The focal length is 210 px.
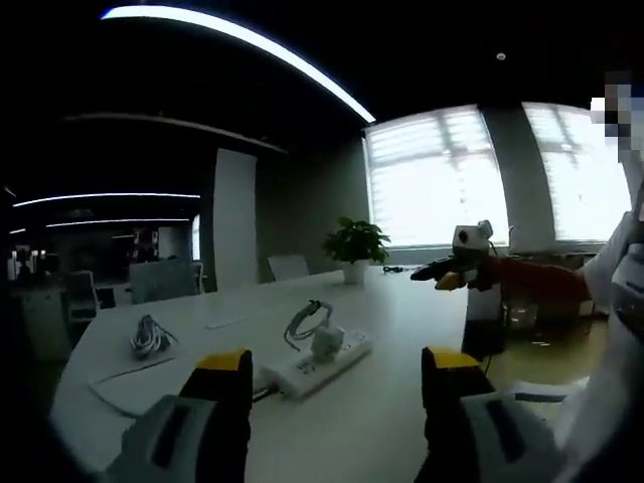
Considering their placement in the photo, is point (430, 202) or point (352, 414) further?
point (430, 202)

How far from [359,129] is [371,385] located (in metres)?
3.406

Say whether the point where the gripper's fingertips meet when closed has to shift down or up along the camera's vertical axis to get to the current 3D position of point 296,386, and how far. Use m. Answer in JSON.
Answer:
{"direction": "down", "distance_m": 0.129}

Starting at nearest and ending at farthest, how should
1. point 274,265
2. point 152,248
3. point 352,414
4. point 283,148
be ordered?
1. point 352,414
2. point 274,265
3. point 283,148
4. point 152,248

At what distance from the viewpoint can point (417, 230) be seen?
8.362 ft

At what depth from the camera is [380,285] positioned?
111.6 centimetres

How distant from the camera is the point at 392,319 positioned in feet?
1.815

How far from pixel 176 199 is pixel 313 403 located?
6100 millimetres

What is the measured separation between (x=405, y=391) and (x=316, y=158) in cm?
373.3

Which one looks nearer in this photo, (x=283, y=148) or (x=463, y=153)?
(x=463, y=153)

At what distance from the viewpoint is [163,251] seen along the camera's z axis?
161.94 inches

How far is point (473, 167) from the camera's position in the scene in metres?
2.008

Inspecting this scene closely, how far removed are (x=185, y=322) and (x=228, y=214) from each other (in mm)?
2978

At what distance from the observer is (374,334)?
0.462 metres

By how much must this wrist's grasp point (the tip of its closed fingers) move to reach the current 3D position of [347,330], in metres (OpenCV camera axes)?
(0.038, 0.138, 0.380)

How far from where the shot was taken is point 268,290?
3.656ft

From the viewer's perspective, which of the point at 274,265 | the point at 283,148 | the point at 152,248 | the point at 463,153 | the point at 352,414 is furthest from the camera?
the point at 152,248

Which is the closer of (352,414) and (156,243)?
(352,414)

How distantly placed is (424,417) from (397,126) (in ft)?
10.581

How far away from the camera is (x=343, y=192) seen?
3.155 meters

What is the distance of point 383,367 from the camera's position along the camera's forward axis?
1.033ft

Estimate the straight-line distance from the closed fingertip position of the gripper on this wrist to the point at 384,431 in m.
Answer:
0.162

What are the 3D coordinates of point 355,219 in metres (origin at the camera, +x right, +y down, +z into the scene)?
(0.325, -0.496, 3.045)

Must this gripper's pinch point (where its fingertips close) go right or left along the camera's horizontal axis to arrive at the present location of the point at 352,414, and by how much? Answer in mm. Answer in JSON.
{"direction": "right", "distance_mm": 26}

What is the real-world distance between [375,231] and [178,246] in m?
5.406

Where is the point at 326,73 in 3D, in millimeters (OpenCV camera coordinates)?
(-64, -1717, 1490)

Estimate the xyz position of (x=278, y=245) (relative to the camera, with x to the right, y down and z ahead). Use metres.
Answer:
(-1.072, -0.180, 4.070)
